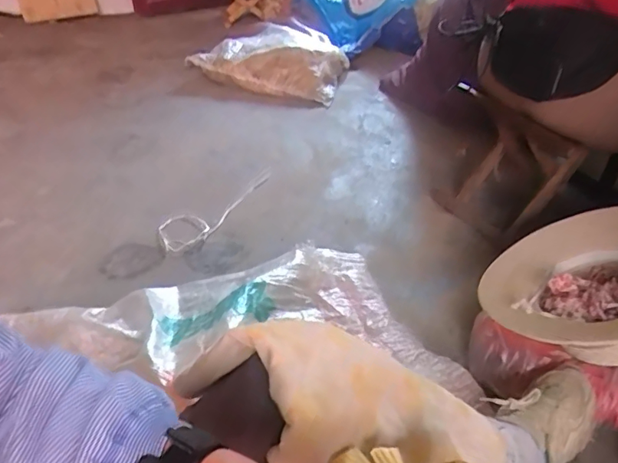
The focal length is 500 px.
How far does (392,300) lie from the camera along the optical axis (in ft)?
3.144

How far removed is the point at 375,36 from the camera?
208.6cm

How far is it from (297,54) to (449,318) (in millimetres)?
1102

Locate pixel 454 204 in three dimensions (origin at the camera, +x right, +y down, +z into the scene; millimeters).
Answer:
(344, -64, 1192)

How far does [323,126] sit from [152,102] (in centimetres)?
56.1

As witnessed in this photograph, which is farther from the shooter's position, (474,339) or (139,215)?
(139,215)

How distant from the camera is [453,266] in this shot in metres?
1.045

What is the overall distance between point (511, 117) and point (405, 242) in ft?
1.104

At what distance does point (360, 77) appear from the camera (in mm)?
1848

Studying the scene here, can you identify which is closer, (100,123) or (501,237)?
(501,237)

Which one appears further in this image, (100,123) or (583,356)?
(100,123)

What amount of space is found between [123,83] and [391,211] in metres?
1.164

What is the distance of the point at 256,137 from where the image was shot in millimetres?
1505

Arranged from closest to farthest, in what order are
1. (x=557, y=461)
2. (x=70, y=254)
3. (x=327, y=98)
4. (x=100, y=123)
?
(x=557, y=461)
(x=70, y=254)
(x=100, y=123)
(x=327, y=98)

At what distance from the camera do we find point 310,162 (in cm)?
140.5

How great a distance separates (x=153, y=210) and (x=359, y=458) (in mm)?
860

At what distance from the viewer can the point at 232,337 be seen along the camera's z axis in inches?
15.34

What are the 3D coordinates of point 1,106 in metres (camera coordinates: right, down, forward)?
(-0.935, -0.379, 1.534)

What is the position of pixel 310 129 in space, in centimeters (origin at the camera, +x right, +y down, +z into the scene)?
(0.4, -31.5, 156.3)

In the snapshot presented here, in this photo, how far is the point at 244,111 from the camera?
167.2 cm

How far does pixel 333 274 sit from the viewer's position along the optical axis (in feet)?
2.973

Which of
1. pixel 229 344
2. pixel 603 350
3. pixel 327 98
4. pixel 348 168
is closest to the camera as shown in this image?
pixel 229 344

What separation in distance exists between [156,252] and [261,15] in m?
1.778
